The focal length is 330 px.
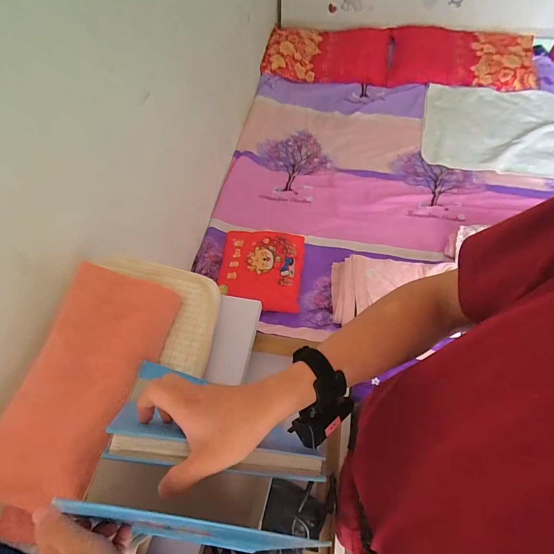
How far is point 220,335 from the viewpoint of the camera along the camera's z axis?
59.7 cm

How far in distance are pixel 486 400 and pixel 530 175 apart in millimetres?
1603

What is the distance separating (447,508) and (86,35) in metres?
1.672

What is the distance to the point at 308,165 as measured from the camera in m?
1.580

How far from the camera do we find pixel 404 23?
1.882 metres

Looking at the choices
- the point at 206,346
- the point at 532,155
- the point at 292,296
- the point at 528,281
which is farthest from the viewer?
the point at 532,155

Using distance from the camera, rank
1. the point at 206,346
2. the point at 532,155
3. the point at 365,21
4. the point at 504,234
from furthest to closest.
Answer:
1. the point at 365,21
2. the point at 532,155
3. the point at 206,346
4. the point at 504,234

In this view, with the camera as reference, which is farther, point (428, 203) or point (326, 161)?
point (326, 161)

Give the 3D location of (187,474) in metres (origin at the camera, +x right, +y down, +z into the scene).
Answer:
(-0.080, 0.176, 0.276)

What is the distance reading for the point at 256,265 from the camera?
1152 millimetres

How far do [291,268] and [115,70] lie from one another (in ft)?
3.363

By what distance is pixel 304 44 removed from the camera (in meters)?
1.924

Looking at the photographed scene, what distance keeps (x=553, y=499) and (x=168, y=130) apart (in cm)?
159.2

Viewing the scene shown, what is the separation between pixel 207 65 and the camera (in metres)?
1.241

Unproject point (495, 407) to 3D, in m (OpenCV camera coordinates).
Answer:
(0.151, 0.092, 0.224)

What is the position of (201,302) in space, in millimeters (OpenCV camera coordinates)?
(-137, 49, 576)

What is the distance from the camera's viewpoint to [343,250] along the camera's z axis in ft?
4.308

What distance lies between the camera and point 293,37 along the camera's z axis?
1.923m

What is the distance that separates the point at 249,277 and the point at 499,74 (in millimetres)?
1633

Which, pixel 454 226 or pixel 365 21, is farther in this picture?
pixel 365 21

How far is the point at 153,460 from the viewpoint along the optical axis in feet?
0.946

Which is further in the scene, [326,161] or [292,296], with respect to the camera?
[326,161]

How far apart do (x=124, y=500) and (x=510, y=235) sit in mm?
540
